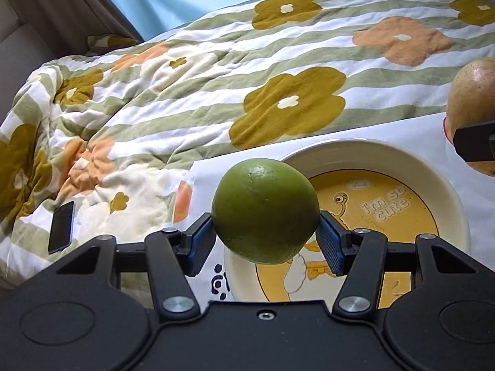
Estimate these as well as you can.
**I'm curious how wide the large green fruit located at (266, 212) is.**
About 4.7 cm, judging by the image.

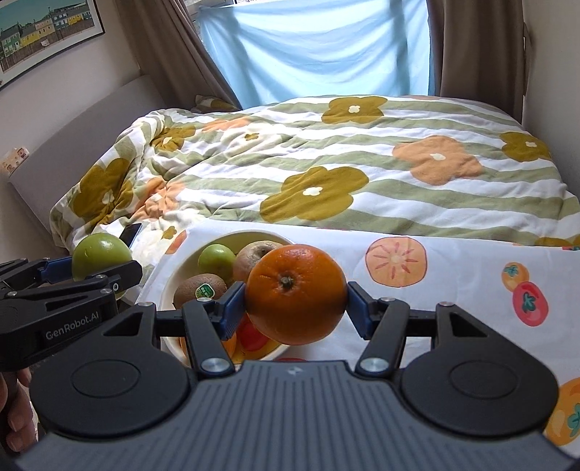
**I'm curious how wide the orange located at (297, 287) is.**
About 4.8 cm, judging by the image.

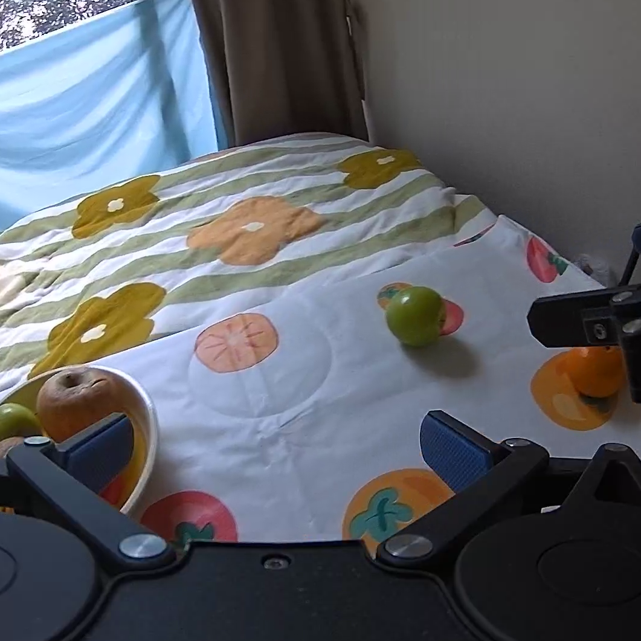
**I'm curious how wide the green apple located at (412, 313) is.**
About 5.0 cm, judging by the image.

